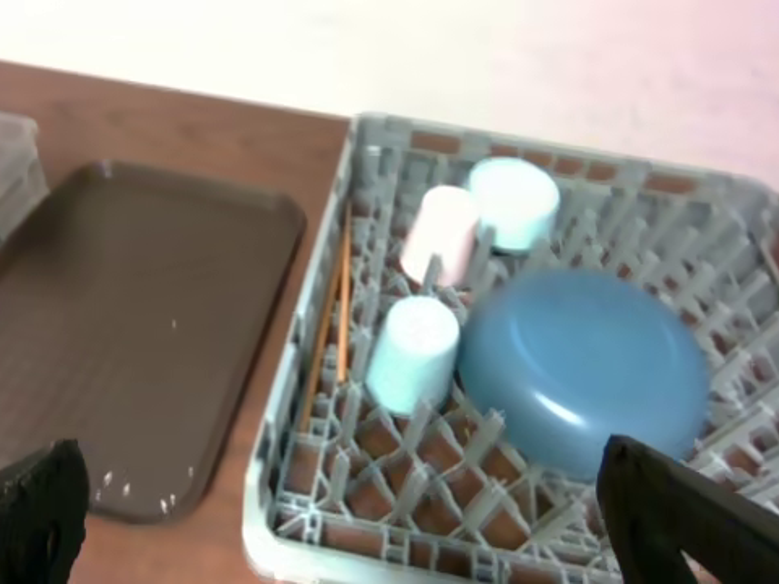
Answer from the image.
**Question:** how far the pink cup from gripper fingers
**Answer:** 44.0 cm

